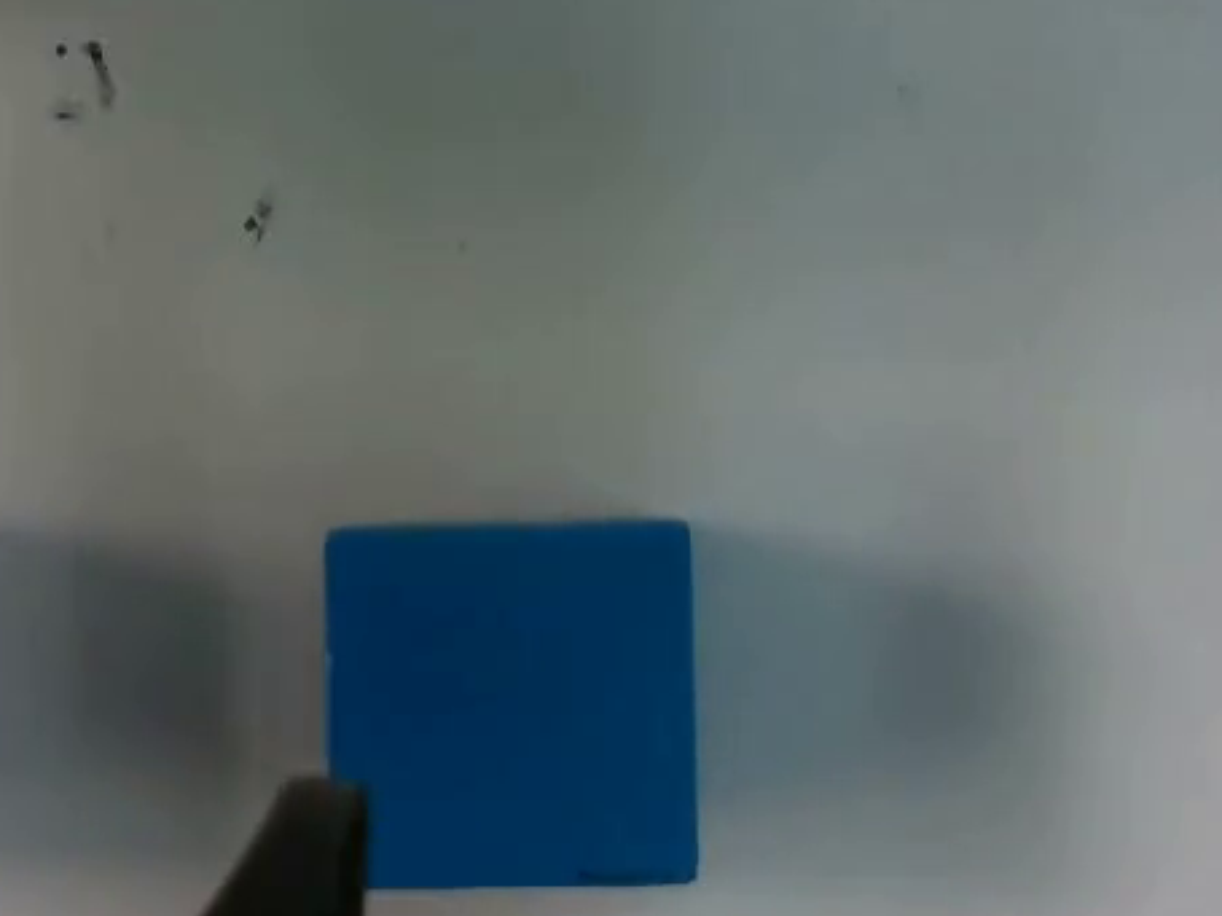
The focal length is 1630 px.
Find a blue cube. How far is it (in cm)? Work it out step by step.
Location: (506, 662)
Endpoints: (328, 709), (693, 701)
Span in the image = √((693 − 328)² + (709 − 701)²) = 365 px
Actual span ≈ 4.9 cm
Distance = focal length × actual span ÷ span in the image = 1630 × 4.9 ÷ 365 = 21.9 cm
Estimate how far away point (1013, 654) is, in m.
0.266
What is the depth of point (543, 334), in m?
0.273
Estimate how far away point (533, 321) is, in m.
0.273
